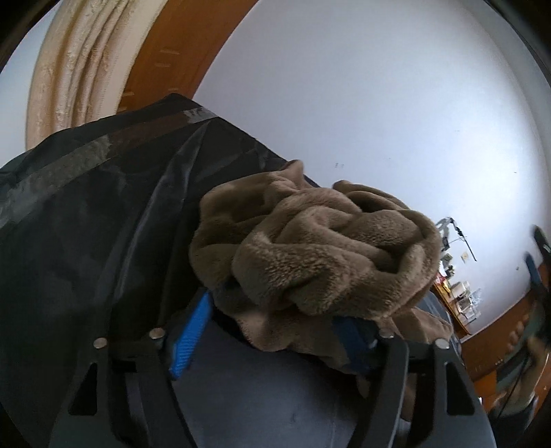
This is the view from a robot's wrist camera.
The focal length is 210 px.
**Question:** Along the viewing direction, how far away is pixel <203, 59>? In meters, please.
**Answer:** 1.011 meters

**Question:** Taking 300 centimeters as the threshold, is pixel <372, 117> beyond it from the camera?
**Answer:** no

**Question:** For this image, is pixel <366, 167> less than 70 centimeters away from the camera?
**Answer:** no

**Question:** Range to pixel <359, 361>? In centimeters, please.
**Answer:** 7.1 centimeters

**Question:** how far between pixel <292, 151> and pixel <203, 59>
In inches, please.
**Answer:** 37.9 inches

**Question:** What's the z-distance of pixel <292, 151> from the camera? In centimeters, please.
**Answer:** 148.3 centimeters

